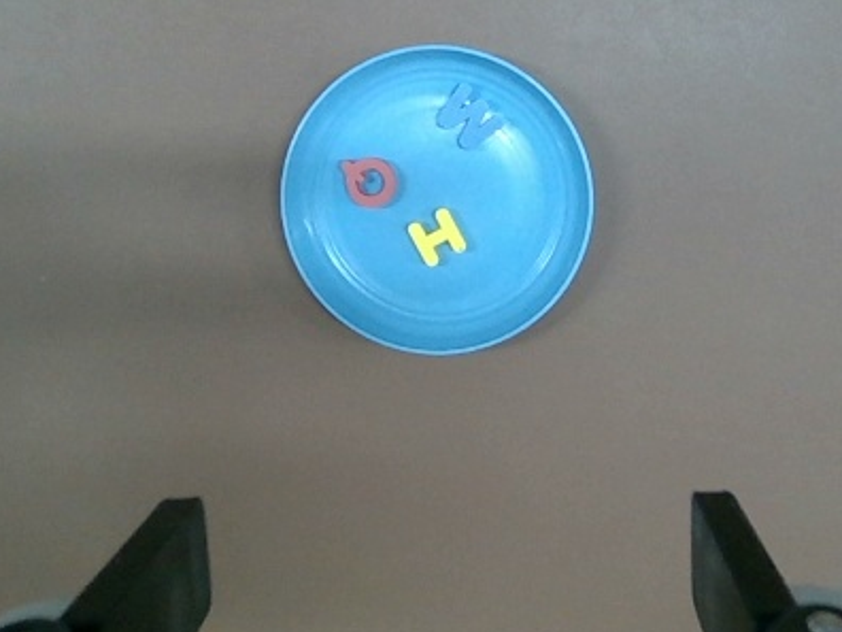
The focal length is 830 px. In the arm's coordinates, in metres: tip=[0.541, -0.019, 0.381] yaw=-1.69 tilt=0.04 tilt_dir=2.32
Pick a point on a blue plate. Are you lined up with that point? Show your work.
Blue plate: pixel (439, 201)
Where the gripper would land: (499, 211)
Offset right in the picture ~ -0.039 m
Offset up in the picture ~ 0.008 m
Picture right, in the arm's axes = (cos(yaw), sin(yaw)) = (cos(-1.69), sin(-1.69)) = (-0.119, -0.993)
Picture up, in the arm's axes = (-sin(yaw), cos(yaw)) = (0.993, -0.119)
Move = offset right * picture right + offset up * picture up = -0.039 * (-0.119, -0.993) + 0.008 * (0.993, -0.119) = (0.013, 0.038) m
Target = tip + move = (0.541, -0.019) + (0.013, 0.038) = (0.554, 0.019) m
Length of the move = sqrt(0.013**2 + 0.038**2) = 0.040 m
Lined up (within 0.02 m)? 0.040 >= 0.02, so no
